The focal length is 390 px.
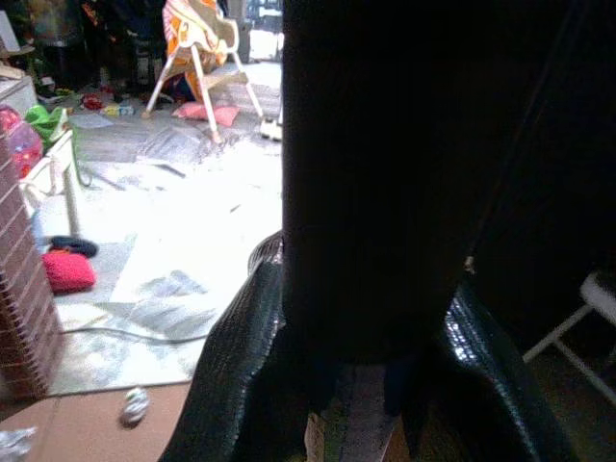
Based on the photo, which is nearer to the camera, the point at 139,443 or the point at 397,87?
the point at 397,87

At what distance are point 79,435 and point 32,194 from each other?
56.6cm

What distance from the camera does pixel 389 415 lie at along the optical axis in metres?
0.071

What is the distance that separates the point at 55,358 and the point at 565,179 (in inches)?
50.06

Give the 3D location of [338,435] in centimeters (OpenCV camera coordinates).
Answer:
(0.6, 4.0, 7.4)

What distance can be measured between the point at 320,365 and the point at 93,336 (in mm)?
1197

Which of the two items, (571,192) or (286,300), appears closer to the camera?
(286,300)

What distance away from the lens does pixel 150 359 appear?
103.2cm

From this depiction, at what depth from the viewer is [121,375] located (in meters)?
0.983

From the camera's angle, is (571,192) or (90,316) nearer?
(571,192)

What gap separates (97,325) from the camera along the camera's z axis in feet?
3.622

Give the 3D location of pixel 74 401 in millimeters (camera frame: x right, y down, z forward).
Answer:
(-541, 407, 916)

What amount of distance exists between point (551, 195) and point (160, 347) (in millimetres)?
1050

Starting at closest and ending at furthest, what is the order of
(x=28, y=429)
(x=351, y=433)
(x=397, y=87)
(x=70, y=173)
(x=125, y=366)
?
(x=397, y=87) → (x=351, y=433) → (x=28, y=429) → (x=125, y=366) → (x=70, y=173)

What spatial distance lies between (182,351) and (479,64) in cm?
113.4

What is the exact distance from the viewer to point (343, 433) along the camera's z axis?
0.242 feet

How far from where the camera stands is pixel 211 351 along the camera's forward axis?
0.198ft

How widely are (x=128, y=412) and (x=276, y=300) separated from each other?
3.278 feet

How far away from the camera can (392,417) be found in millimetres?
72

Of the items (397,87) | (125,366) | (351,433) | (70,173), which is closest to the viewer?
(397,87)

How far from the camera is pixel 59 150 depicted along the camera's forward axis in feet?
3.694

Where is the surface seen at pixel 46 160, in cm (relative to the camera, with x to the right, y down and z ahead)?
(-68.8, -17.8, 103.8)

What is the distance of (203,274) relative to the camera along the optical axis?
4.379ft
